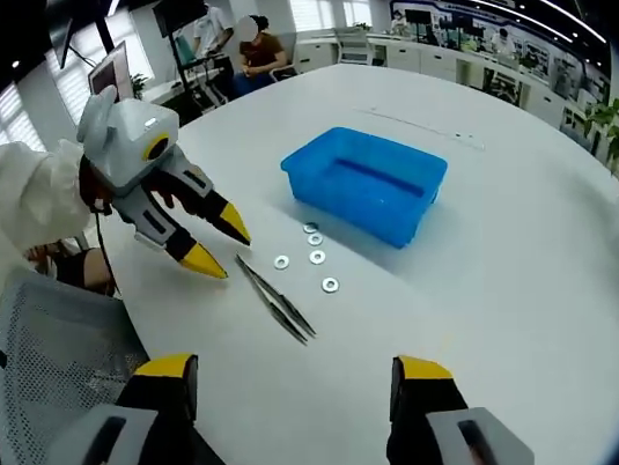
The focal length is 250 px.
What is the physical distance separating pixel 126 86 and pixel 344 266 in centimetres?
77.0

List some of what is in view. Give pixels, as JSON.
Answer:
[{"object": "mesh chair", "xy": [36, 339]}]

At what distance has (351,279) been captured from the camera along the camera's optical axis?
22.9cm

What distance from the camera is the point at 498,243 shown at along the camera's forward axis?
229mm

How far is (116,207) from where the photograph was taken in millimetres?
168

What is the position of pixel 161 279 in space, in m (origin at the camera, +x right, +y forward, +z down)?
(-0.177, 0.252, 0.056)

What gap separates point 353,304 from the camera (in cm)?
21.1

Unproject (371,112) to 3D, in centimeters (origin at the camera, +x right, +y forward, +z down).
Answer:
(14.0, 48.0, -26.2)

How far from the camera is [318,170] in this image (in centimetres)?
32.9

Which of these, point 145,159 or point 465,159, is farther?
point 465,159

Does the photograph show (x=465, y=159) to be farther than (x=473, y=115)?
No

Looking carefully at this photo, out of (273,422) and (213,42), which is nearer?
(273,422)

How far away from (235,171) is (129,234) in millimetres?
208

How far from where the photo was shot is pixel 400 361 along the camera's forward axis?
0.09m

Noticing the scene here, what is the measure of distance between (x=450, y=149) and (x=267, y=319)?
395 millimetres

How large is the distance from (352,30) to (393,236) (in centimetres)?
252.1

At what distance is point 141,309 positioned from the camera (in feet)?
0.74

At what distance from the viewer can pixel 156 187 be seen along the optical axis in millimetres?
218
